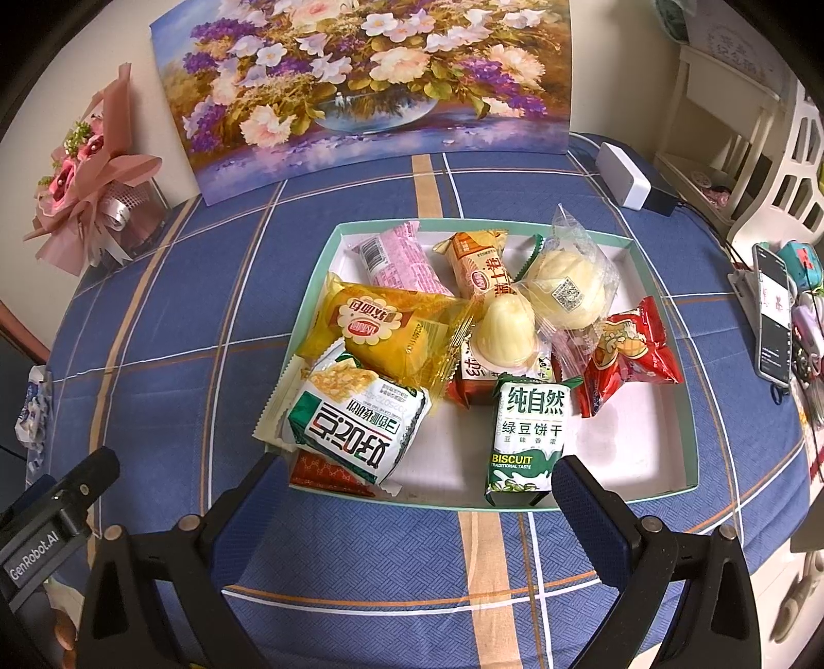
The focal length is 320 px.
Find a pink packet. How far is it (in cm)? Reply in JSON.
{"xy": [397, 258], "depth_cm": 22.9}
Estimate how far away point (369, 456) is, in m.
0.145
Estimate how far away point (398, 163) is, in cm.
37.2
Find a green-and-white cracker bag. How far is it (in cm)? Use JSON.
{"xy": [356, 427], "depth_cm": 15.1}
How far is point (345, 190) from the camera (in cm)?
35.1
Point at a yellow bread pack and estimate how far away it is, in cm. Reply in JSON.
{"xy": [392, 330], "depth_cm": 18.1}
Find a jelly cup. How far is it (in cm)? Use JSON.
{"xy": [508, 330], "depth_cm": 17.2}
